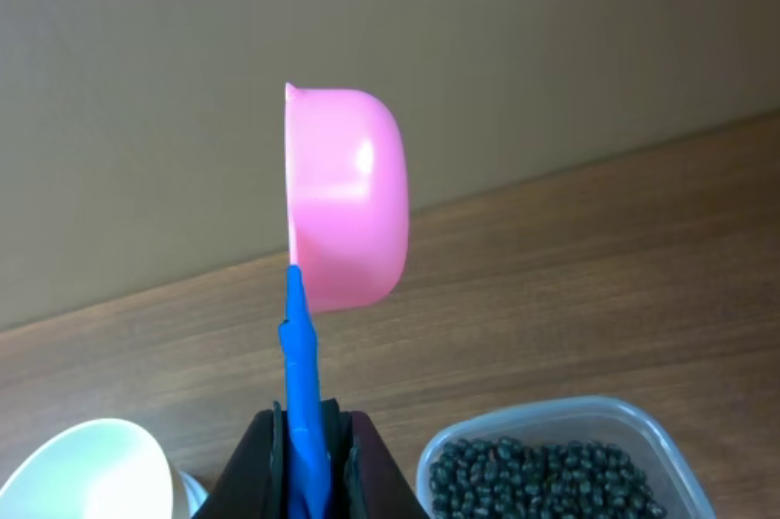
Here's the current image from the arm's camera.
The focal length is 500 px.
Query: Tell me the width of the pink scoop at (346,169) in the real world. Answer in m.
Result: Approx. 0.032 meters.
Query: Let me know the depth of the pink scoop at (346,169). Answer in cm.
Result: Approx. 12.8 centimeters.
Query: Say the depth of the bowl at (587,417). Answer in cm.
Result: Approx. 33.7 centimeters.
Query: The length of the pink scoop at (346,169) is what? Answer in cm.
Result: Approx. 6.0 centimeters.
